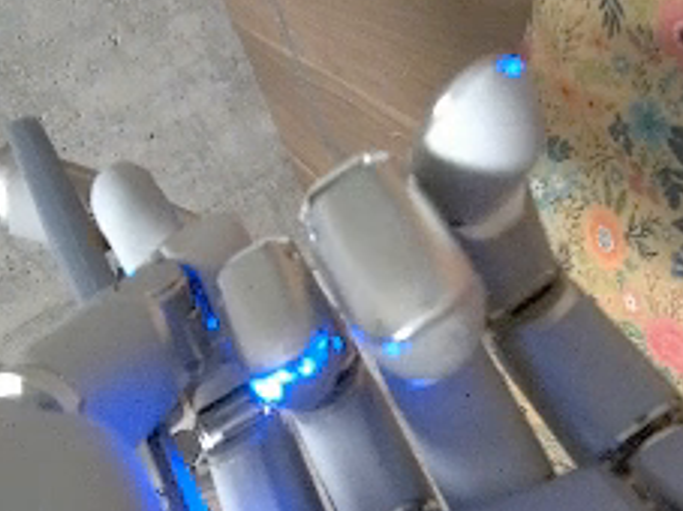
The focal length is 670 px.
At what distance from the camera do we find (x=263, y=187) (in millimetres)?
976

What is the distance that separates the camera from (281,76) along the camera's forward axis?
0.763 meters

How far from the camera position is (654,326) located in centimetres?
22.6

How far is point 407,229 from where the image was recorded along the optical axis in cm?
8.8

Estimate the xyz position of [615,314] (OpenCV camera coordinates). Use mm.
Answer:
(97, 20, 242)

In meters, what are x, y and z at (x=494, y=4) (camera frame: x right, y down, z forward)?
(0.070, -0.104, 0.330)

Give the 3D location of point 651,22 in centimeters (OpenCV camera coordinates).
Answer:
(7.7, -5.2, 17.9)

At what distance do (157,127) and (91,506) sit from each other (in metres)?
0.878

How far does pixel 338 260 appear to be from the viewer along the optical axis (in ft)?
0.290

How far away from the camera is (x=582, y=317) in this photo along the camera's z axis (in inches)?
4.11

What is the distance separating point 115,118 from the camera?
0.863 metres

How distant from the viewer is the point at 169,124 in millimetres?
893

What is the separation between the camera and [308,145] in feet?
2.656
